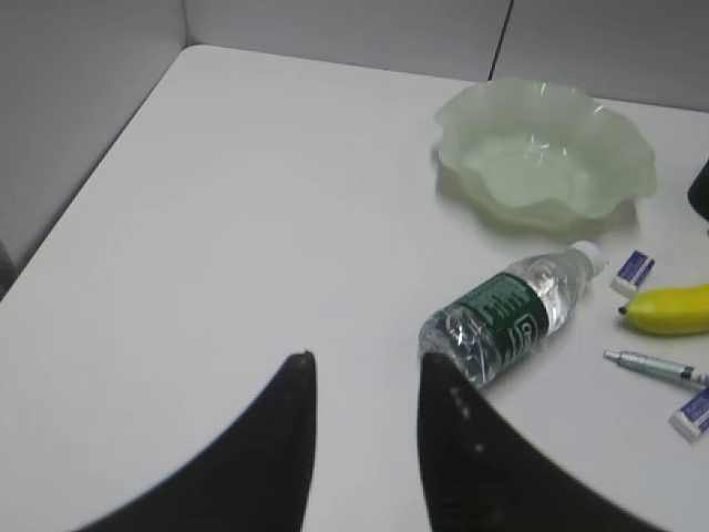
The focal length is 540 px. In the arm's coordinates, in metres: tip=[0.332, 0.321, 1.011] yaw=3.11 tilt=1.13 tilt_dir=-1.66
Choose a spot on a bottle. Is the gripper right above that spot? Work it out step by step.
Bottle: at (509, 315)
Going straight down, the gripper lands: below the picture
Gap right in the picture: about 0.125 m
Gap up in the picture: about 0.165 m
Picture right, in the arm's axes = (cos(yaw), sin(yaw)) = (cos(3.11), sin(3.11)) = (-1.000, 0.032)
Picture up, in the arm's axes = (-sin(yaw), cos(yaw)) = (-0.032, -1.000)
Move = gap right * picture right + gap up * picture up = 0.125 * (-1.000, 0.032) + 0.165 * (-0.032, -1.000) = (-0.130, -0.161) m
Goal = tip + move = (0.332, 0.321) + (-0.130, -0.161) = (0.202, 0.160) m
Distance to move = sqrt((-0.130)^2 + (-0.161)^2) = 0.207 m
Lined up (within 0.02 m)? 0.207 >= 0.02, so no
